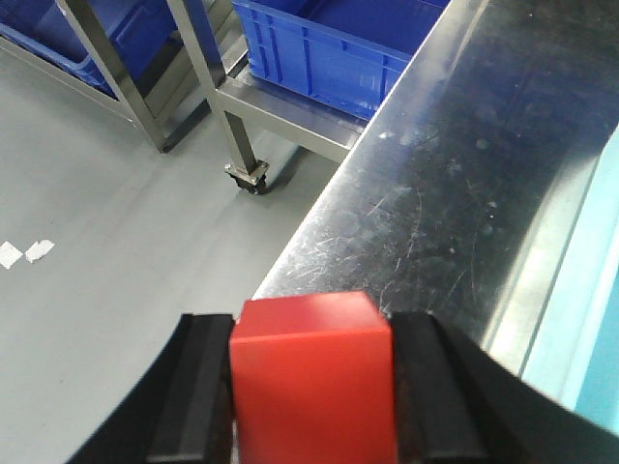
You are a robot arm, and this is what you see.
[request] Work out how far the caster at pixel <247, 175> is from the camera's viewpoint. Use inches.
[reply] About 47.0 inches
[request] How far away from the viewer does the surface at <290, 125> sit? Use inches.
[reply] About 33.2 inches
[request] distance camera the surface at <218, 159>
Use inches.
[reply] About 52.5 inches
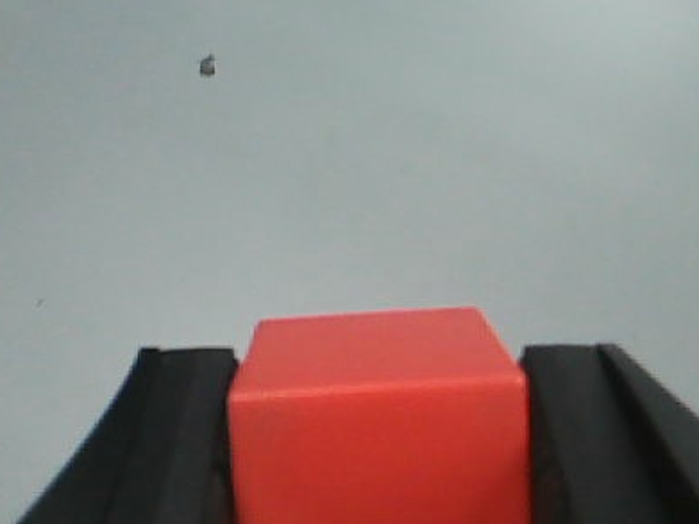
[request] Work out how far the red cube at pixel <379, 474> is from the camera's viewpoint. Use inches.
[reply] About 4.0 inches
[request] How far away from the viewer does the surface at <197, 439> sit? Use inches.
[reply] About 3.8 inches
[request] distance camera the surface at <308, 467>
Use inches.
[reply] About 4.0 inches
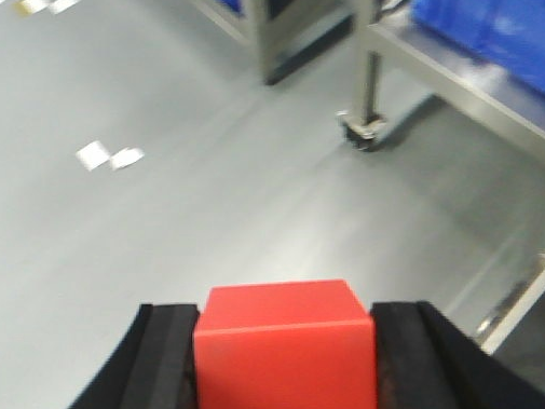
[request] Work out how far the cube at pixel <289, 385> is from the camera's viewpoint. Use inches.
[reply] About 4.3 inches
[request] How far away from the viewer does the grey floor at pixel <153, 223> sit? Use inches.
[reply] About 48.9 inches
[request] distance camera the surface at <209, 333>
Use inches.
[reply] About 4.2 inches
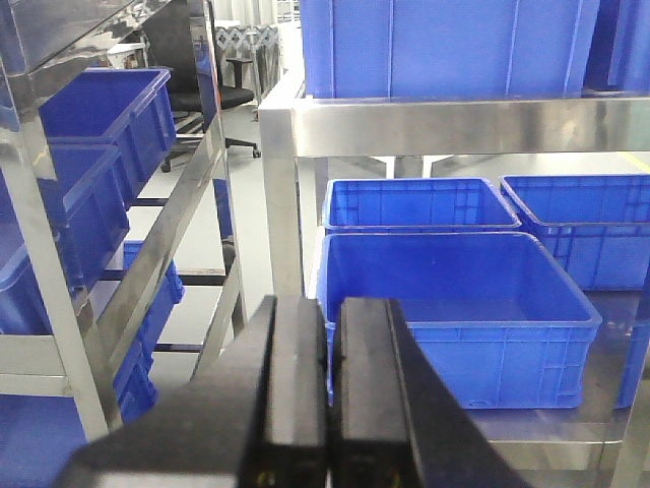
[request] Work out how far the rack at pixel <447, 123> is from the camera's viewpoint. Use inches.
[reply] About 21.8 inches
[request] How far away from the viewer does the surface at <304, 456> sit? Use inches.
[reply] About 2.9 inches
[request] distance camera the surface at <397, 272>
Use inches.
[reply] About 41.0 inches
